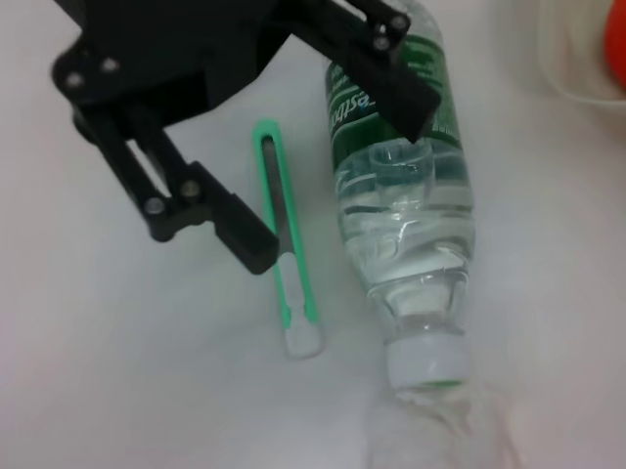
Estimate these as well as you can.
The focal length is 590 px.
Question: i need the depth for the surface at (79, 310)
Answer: Approx. 29.2 cm.

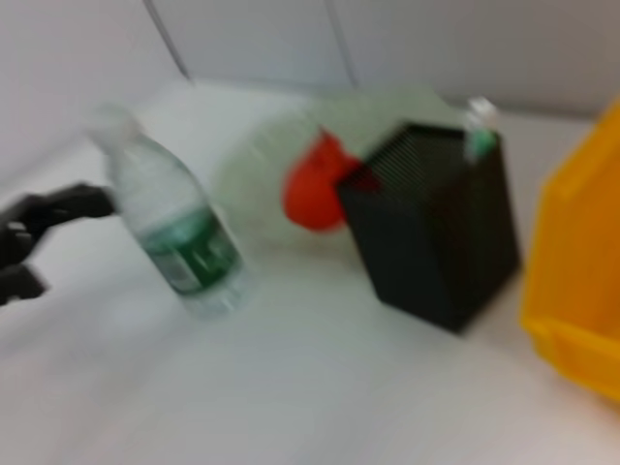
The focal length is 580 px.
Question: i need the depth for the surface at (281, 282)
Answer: Approx. 47.5 cm.

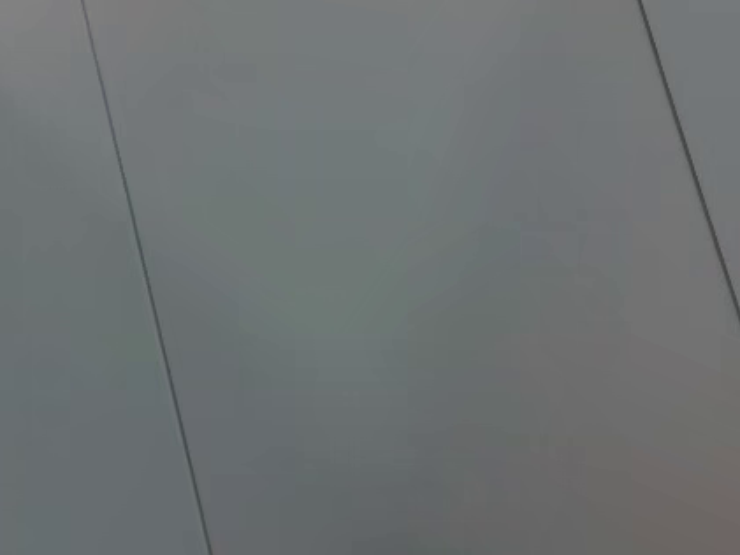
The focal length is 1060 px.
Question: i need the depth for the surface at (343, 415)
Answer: Approx. 68.1 cm.

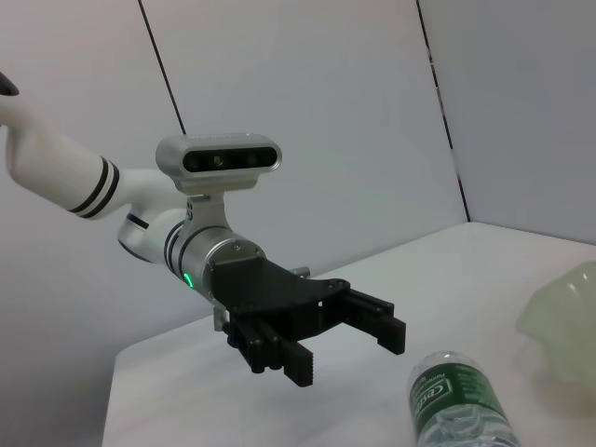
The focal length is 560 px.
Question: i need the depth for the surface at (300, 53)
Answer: Approx. 86.8 cm.

